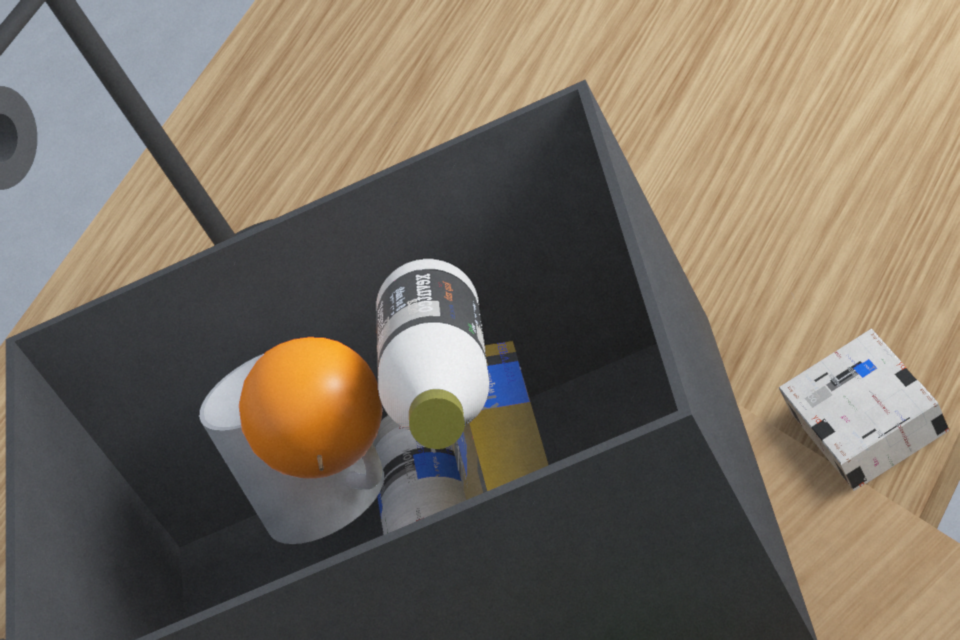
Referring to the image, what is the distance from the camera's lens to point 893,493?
4.672 feet

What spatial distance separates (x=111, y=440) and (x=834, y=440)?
474 mm

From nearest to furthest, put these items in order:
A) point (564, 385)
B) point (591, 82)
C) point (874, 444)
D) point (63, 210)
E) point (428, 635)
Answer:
point (428, 635)
point (874, 444)
point (564, 385)
point (591, 82)
point (63, 210)

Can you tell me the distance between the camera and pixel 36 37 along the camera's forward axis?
398.7cm

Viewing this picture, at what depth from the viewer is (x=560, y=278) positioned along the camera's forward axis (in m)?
1.537

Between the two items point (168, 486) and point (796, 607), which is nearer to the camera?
point (796, 607)

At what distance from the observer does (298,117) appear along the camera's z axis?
194.0 centimetres

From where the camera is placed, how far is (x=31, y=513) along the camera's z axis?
4.638 feet

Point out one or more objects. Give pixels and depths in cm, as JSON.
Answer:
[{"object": "bottle", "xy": [430, 351], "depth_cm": 131.6}]

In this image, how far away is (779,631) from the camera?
4.400ft

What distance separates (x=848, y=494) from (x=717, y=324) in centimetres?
18.9

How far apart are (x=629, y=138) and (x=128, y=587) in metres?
0.505

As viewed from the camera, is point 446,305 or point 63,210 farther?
point 63,210

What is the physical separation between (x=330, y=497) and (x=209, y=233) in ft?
1.105

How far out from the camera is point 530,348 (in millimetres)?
1573

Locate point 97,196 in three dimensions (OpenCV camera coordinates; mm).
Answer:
(-573, -185, 3594)

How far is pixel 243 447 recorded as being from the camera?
145.9cm

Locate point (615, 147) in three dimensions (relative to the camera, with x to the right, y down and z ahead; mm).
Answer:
(82, -104, 1449)
